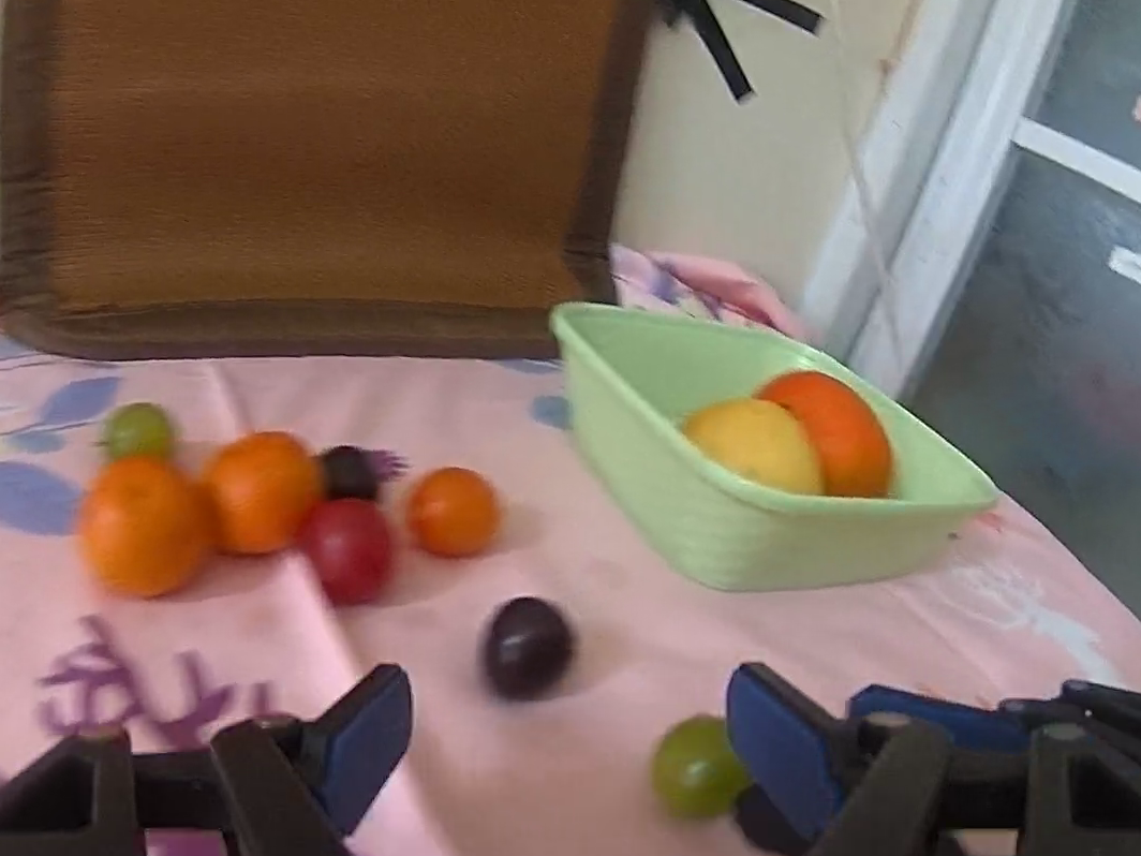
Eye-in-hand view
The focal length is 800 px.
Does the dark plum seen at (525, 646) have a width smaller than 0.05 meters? Yes.
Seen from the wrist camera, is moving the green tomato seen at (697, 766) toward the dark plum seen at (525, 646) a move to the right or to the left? Left.
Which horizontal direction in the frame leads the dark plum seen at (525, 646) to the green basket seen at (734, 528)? Right.
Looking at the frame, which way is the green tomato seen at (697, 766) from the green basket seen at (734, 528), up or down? Down.
